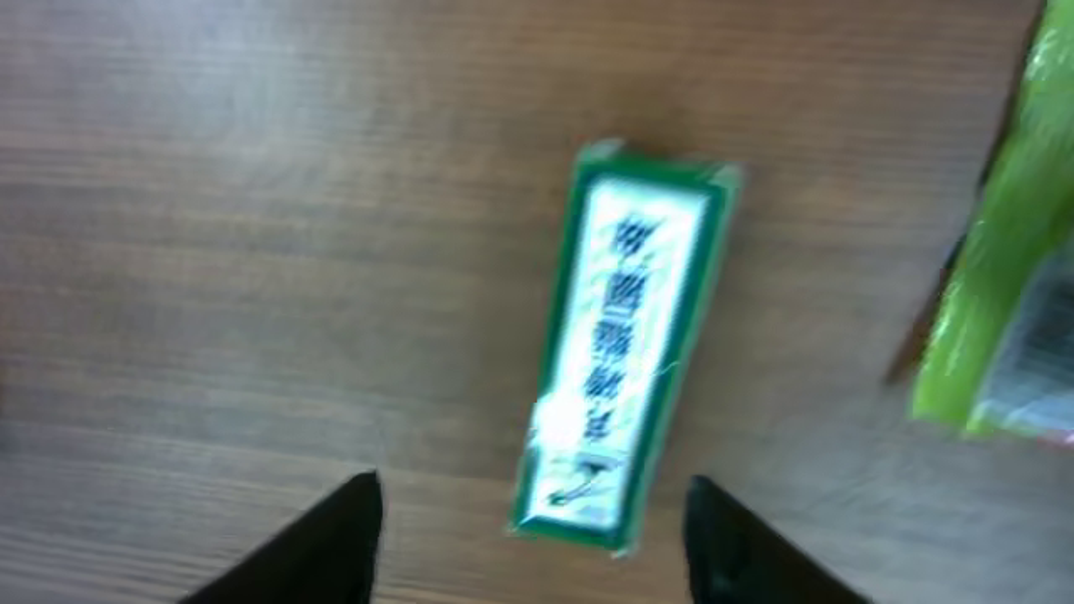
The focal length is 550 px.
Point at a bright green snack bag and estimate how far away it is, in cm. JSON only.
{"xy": [1007, 287], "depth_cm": 12.2}
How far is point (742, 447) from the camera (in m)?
0.152
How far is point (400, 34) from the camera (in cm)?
13.1
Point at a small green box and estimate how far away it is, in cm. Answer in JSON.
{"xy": [621, 395], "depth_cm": 12.6}
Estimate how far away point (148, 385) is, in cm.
16.8
